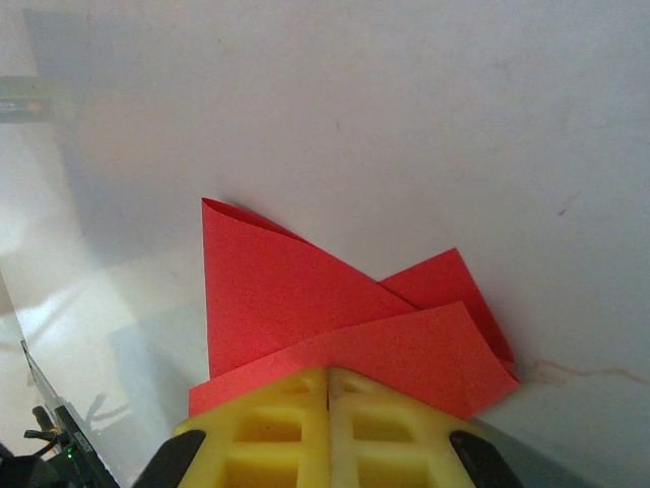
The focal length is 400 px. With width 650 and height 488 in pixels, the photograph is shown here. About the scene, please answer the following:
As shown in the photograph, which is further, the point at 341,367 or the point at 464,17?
the point at 341,367

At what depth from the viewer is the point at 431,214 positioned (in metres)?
0.065

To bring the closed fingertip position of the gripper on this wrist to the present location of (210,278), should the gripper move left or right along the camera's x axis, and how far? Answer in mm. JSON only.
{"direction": "left", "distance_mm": 32}

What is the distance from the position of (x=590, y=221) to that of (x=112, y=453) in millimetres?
411

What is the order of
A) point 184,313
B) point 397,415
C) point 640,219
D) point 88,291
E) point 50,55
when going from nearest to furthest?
point 640,219, point 397,415, point 184,313, point 50,55, point 88,291

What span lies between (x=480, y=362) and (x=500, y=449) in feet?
0.058

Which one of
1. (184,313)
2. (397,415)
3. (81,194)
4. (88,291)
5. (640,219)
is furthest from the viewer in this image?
(88,291)

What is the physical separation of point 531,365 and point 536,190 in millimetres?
27

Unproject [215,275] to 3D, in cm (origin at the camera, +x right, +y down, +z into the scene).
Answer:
(-2.9, 0.8, 10.7)

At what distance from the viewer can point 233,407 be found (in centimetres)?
7.2

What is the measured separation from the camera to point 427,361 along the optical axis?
0.233 feet

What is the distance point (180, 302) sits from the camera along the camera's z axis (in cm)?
14.6

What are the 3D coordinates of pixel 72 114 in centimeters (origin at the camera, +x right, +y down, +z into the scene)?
(-10.8, -5.6, 17.1)

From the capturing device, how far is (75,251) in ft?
0.768

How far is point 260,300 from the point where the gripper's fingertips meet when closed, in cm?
2.6

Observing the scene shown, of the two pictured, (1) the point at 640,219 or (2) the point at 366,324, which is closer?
(1) the point at 640,219

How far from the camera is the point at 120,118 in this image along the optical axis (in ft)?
0.453

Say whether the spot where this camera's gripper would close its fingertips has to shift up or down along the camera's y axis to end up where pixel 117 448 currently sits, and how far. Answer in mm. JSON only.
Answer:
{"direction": "down", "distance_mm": 134}

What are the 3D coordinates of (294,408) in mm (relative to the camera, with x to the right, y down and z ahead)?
(-5, 29, 71)

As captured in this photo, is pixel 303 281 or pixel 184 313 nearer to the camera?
pixel 303 281

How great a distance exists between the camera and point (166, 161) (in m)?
0.123

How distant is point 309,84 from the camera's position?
0.245ft

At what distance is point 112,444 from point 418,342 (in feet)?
1.181

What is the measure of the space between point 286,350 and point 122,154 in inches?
3.95

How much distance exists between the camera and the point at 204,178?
0.361 feet

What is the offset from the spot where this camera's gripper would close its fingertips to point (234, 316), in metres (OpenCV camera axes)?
(-0.025, -0.014, 0.014)

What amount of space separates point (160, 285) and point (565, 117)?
0.144m
